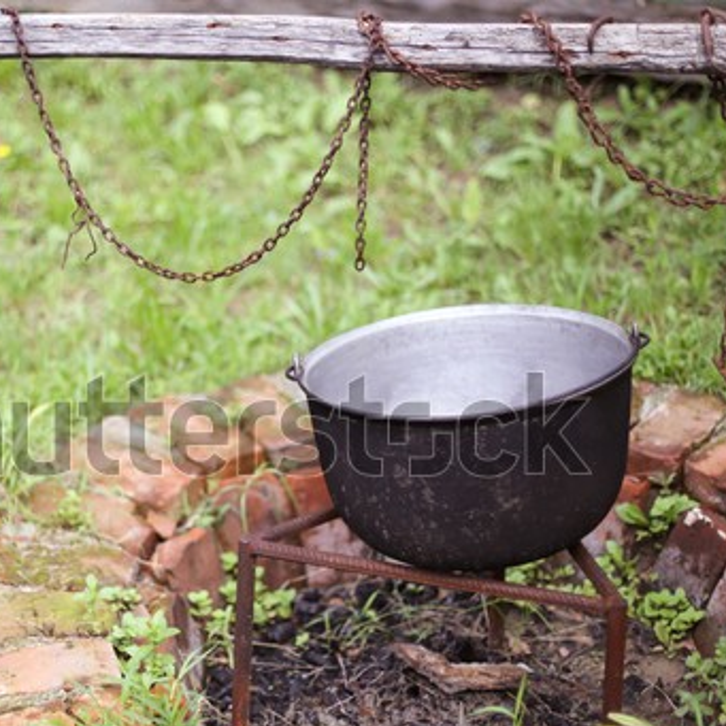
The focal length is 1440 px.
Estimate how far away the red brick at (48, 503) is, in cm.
370.3
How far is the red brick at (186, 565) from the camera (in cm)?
365.6
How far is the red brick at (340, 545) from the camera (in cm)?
387.7
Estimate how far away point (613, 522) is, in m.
3.672
